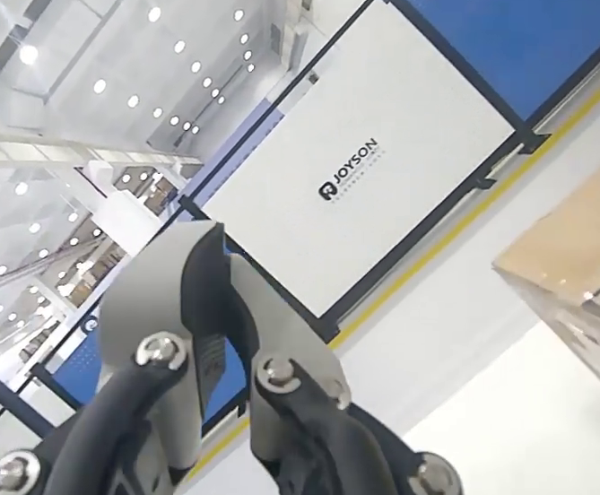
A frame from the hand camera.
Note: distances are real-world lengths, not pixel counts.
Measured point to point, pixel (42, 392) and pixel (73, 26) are 10.34 m apart.
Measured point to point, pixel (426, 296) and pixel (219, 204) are 1.13 m apart.
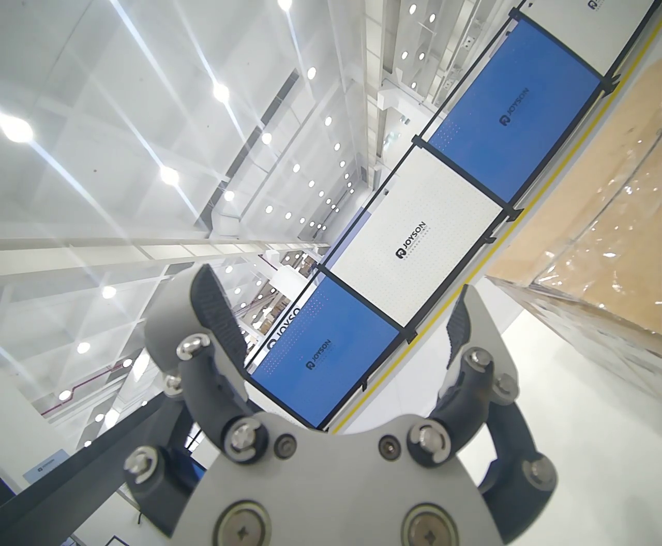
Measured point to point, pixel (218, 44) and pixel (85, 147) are 4.34 m apart.
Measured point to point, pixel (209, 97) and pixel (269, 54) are 2.42 m apart.
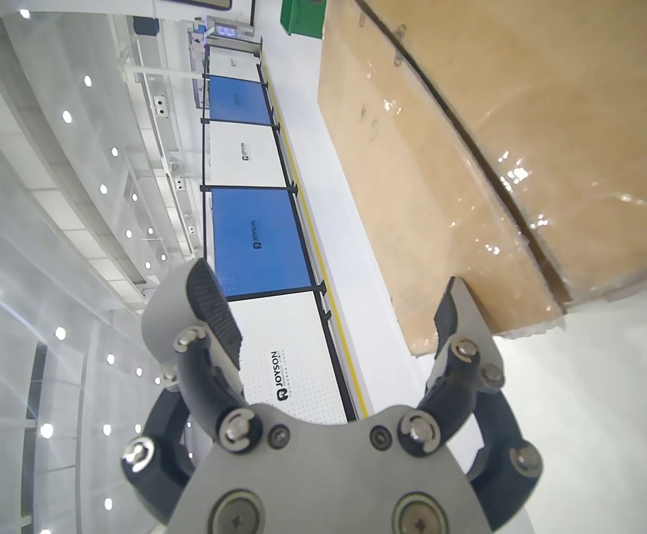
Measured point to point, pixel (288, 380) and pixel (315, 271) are 1.14 m apart.
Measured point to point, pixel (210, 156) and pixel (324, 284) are 2.25 m apart.
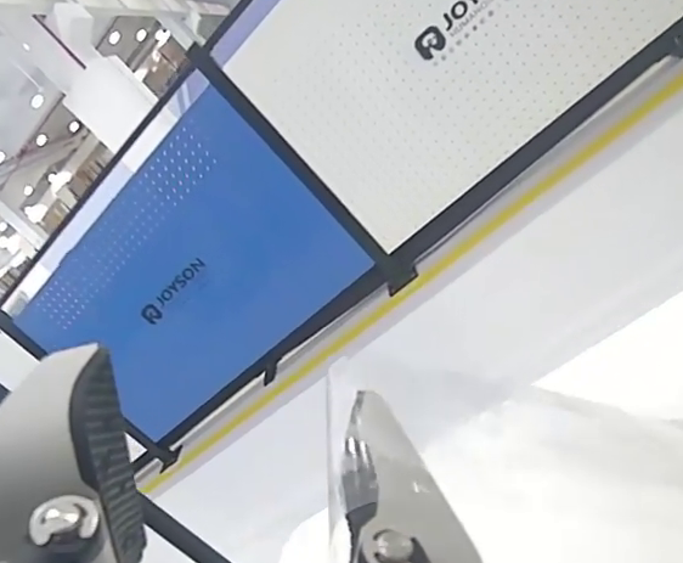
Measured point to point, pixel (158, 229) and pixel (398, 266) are 0.96 m apart.
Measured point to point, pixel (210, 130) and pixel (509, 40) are 1.02 m apart.
